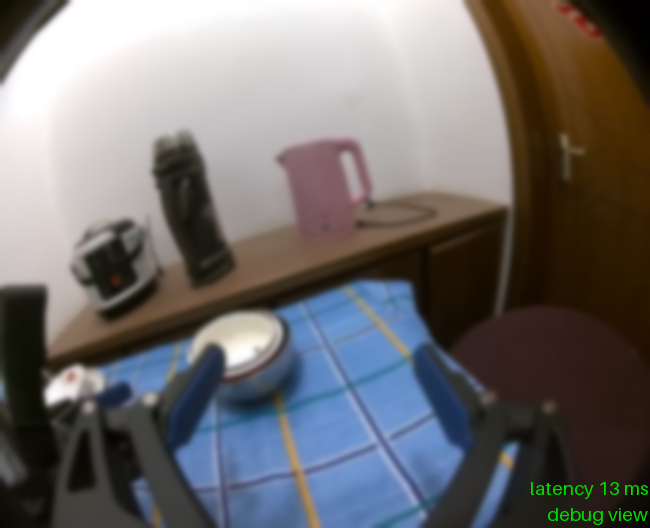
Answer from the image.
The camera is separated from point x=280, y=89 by 64 centimeters.
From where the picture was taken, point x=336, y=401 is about 24 centimeters away.
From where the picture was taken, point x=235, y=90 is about 60 centimeters away.
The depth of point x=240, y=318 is 32 centimeters.
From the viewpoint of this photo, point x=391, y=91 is 72 centimeters away.
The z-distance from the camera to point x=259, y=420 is 23 centimeters.
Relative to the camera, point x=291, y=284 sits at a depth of 45 centimeters.
